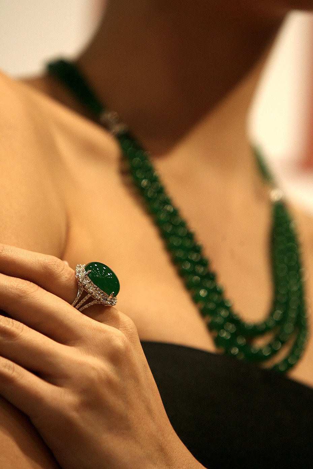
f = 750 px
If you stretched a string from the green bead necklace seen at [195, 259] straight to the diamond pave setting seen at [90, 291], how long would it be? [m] I'd say 0.172 meters.
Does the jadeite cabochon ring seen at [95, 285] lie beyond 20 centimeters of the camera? Yes.
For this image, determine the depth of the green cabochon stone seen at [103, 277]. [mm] 368 millimeters, roughly.
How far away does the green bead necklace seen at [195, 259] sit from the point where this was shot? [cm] Approximately 52.4 centimeters.
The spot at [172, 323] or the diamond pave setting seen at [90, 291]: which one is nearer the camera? That's the diamond pave setting seen at [90, 291].
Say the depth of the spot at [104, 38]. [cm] Estimated at 58.5 centimeters.
